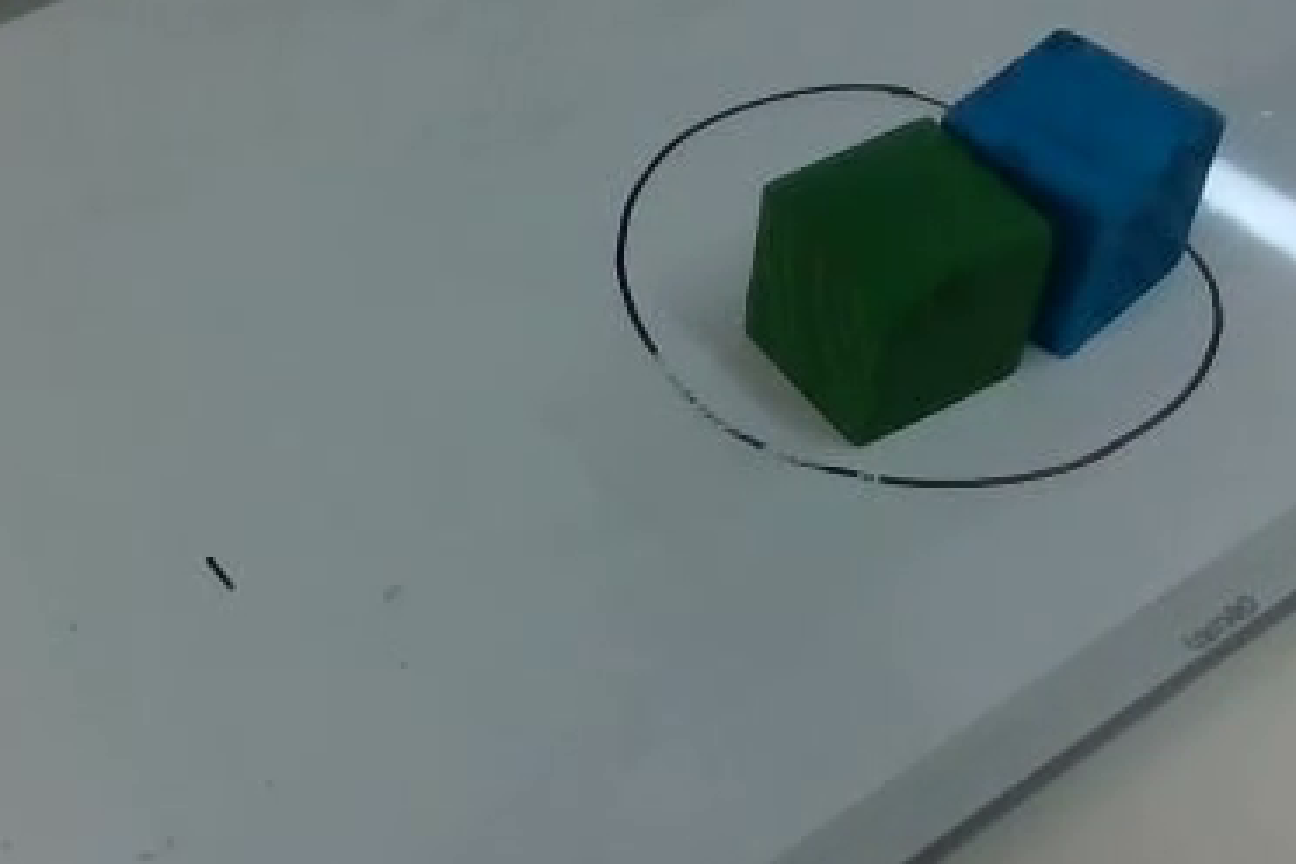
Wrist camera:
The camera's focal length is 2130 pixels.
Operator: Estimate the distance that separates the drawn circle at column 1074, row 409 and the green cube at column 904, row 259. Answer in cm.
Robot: 7.0 cm
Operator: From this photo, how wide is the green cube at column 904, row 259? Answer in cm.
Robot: 7.2 cm
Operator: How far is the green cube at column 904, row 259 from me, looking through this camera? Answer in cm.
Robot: 48.8 cm
